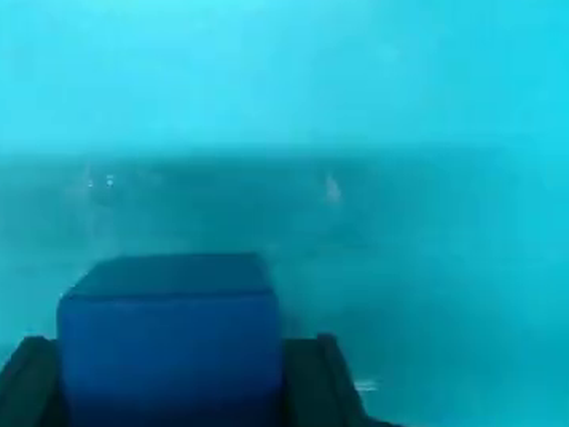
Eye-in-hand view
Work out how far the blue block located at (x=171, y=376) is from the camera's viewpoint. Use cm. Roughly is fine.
12 cm
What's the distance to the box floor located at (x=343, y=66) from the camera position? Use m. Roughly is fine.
0.18 m
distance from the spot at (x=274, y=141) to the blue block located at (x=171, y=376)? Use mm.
84 mm
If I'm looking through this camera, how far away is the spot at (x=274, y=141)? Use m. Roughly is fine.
0.18 m
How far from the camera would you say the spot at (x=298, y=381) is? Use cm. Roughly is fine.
13 cm
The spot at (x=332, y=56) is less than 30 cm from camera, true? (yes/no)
yes
